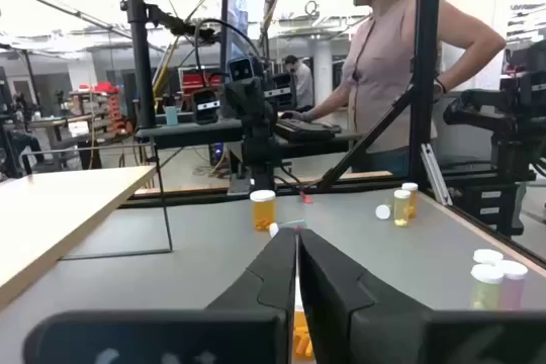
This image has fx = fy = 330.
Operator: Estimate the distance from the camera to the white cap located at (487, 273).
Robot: 13 inches
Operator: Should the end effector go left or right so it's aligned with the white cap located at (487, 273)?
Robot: right
